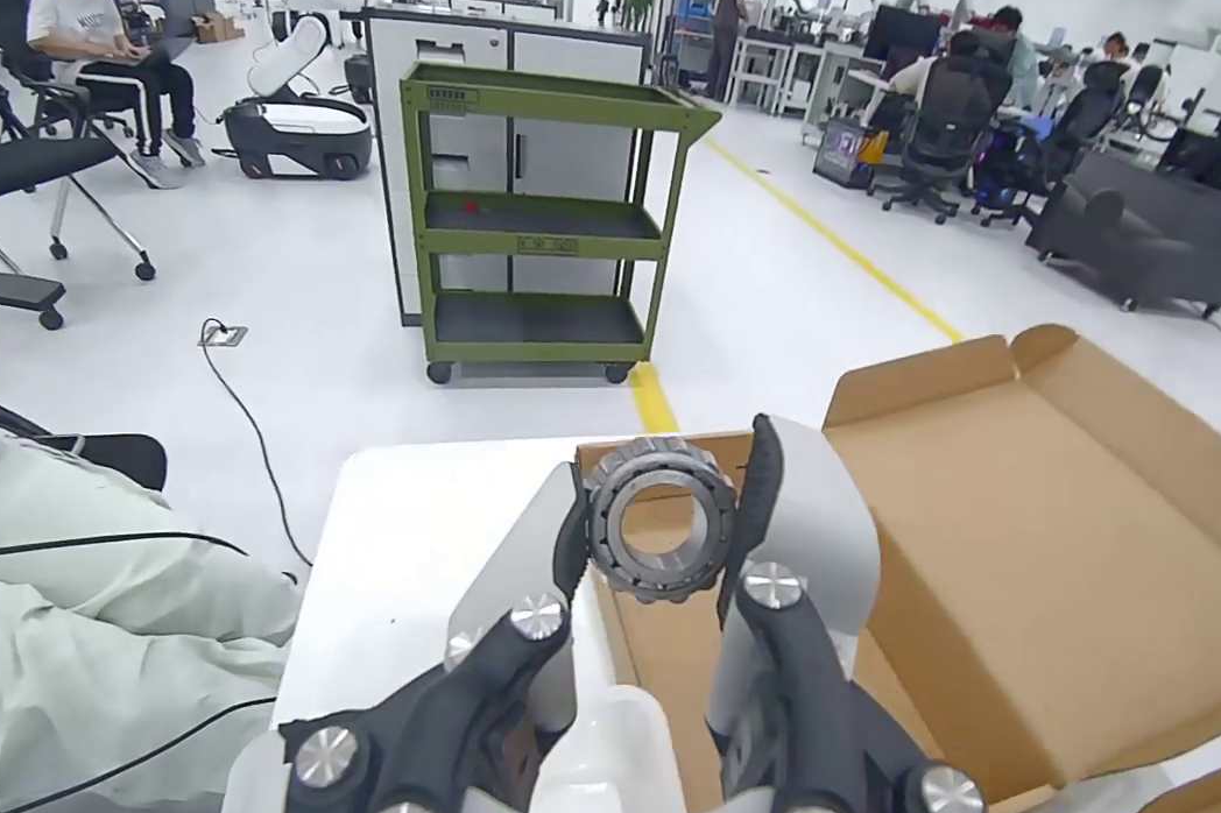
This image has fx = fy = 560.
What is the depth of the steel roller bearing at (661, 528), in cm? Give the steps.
True size ≈ 3.5 cm
Endpoints: (661, 437), (661, 600)
Size in pixels = 600 − 437 = 163 px
Distance = focal length × true size / size in pixels = 560 × 3.5 / 163 = 12.0 cm
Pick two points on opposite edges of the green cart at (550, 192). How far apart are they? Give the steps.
True size ≈ 71.1 cm
Endpoints: (535, 360), (562, 76)
Size in pixels = √((562 − 535)² + (360 − 76)²) = 285 px
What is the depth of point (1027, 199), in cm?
327.4
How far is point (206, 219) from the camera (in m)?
2.287
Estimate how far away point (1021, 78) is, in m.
3.217
